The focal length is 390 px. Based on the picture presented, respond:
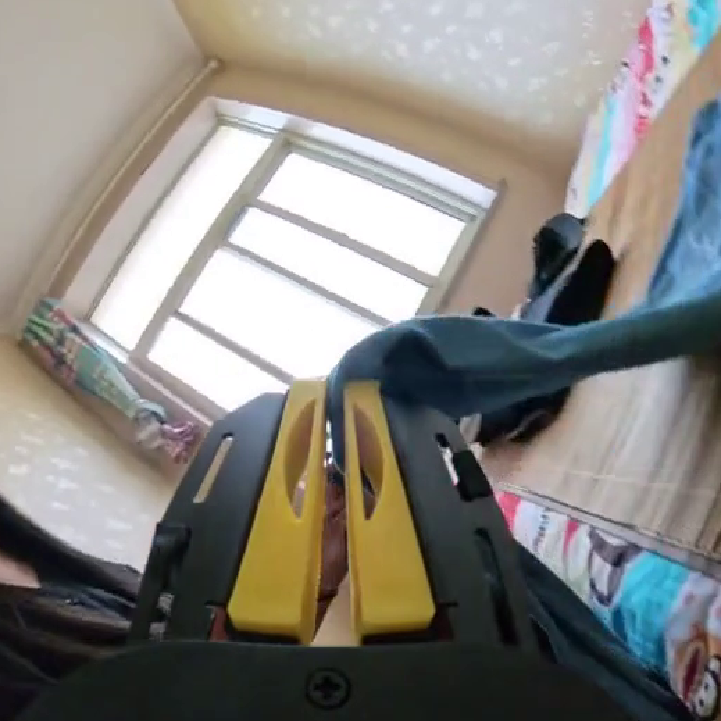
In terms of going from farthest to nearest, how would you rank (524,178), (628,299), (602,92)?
(524,178), (602,92), (628,299)

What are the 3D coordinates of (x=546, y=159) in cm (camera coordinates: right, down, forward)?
(100.1, -108.2, 183.1)

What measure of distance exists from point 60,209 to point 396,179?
2156mm

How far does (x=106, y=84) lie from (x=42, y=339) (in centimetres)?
165.9

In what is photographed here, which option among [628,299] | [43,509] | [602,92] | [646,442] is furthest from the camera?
[602,92]

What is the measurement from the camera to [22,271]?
1909 millimetres

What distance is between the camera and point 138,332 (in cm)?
223.5

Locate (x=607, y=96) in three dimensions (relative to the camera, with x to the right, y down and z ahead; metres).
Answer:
(1.020, -1.088, 1.225)

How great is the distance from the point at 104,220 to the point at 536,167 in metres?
2.572

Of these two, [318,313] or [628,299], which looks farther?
[318,313]

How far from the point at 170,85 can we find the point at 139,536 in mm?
2898

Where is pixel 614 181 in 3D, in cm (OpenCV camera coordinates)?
(65.1, -46.4, 83.3)

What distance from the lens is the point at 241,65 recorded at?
7.453ft

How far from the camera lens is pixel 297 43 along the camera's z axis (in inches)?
74.49

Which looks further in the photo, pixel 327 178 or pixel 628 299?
pixel 327 178

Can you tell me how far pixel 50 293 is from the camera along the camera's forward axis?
77.85 inches

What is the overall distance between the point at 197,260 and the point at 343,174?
1055 millimetres

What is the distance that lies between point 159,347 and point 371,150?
174.2 centimetres

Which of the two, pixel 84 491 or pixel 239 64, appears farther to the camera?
pixel 239 64

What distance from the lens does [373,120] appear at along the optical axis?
2.088m

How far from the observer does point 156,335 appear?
217.0 centimetres

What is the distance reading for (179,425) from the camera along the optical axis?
1767mm

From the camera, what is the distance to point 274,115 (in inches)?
88.59
